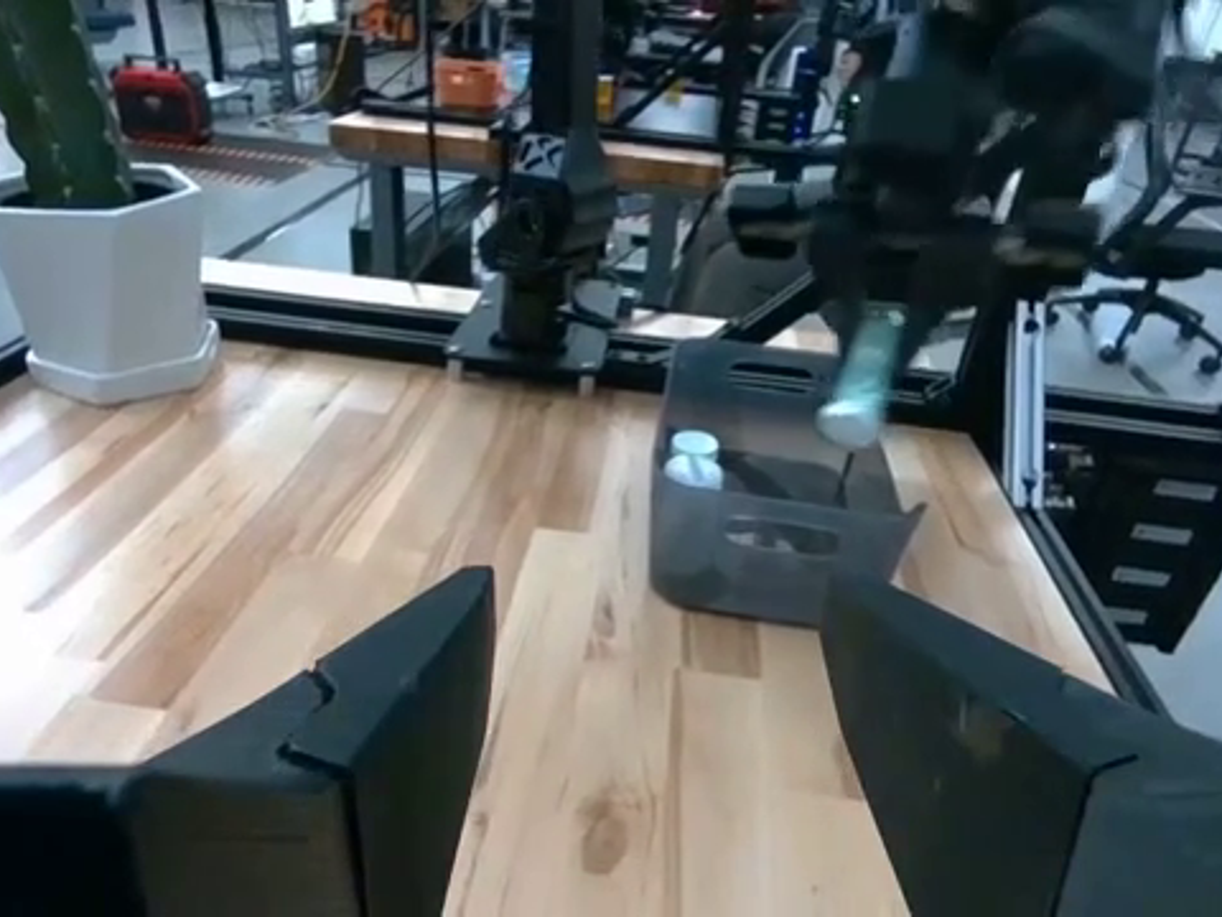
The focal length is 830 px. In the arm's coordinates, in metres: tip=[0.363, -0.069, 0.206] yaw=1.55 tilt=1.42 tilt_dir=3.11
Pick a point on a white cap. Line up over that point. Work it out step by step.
White cap: at (691, 441)
Spot straight below the gripper: below the picture
Gap right in the picture ~ 0.052 m
Gap up in the picture ~ 0.334 m
Picture right, in the arm's axes = (cos(yaw), sin(yaw)) = (cos(1.55), sin(1.55)) = (0.021, 1.000)
Picture up, in the arm's axes = (-sin(yaw), cos(yaw)) = (-1.000, 0.021)
Move = gap right * picture right + gap up * picture up = 0.052 * (0.021, 1.000) + 0.334 * (-1.000, 0.021) = (-0.333, 0.059) m
Goal = tip + move = (0.363, -0.069) + (-0.333, 0.059) = (0.030, -0.010) m
Length of the move = sqrt((-0.333)**2 + 0.059**2) = 0.338 m
Lined up before moving (within 0.02 m)? 0.338 >= 0.02, so no
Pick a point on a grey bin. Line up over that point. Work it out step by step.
Grey bin: at (805, 523)
Spot straight below the gripper: below the picture
Gap right in the picture ~ 0.103 m
Gap up in the picture ~ 0.258 m
Picture right, in the arm's axes = (cos(yaw), sin(yaw)) = (cos(1.55), sin(1.55)) = (0.021, 1.000)
Picture up, in the arm's axes = (-sin(yaw), cos(yaw)) = (-1.000, 0.021)
Move = gap right * picture right + gap up * picture up = 0.103 * (0.021, 1.000) + 0.258 * (-1.000, 0.021) = (-0.256, 0.108) m
Goal = tip + move = (0.363, -0.069) + (-0.256, 0.108) = (0.107, 0.039) m
Length of the move = sqrt((-0.256)**2 + 0.108**2) = 0.278 m
Lined up before moving (within 0.02 m)? 0.278 >= 0.02, so no
